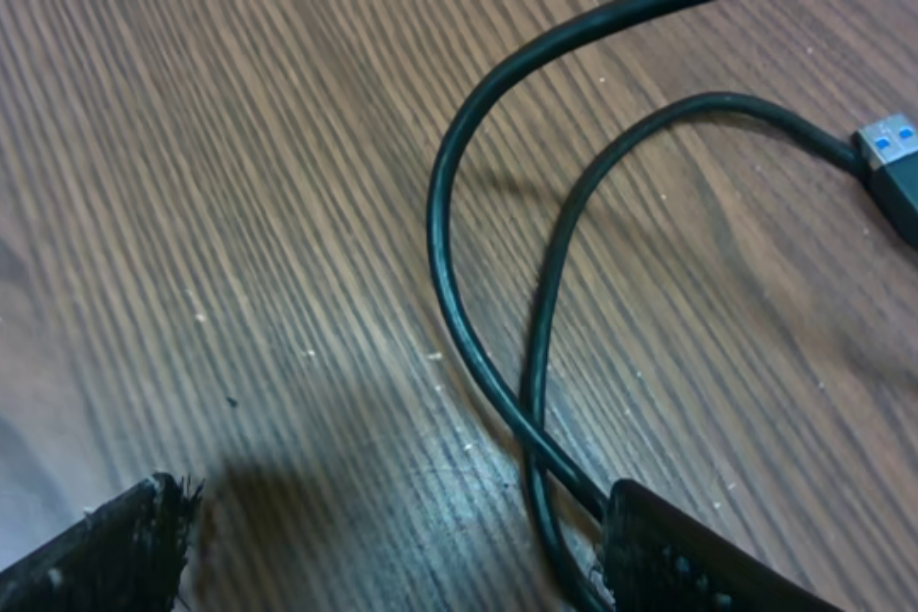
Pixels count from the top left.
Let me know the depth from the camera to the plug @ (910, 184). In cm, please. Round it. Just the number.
14
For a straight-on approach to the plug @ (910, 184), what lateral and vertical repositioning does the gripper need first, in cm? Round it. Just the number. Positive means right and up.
[13, 4]
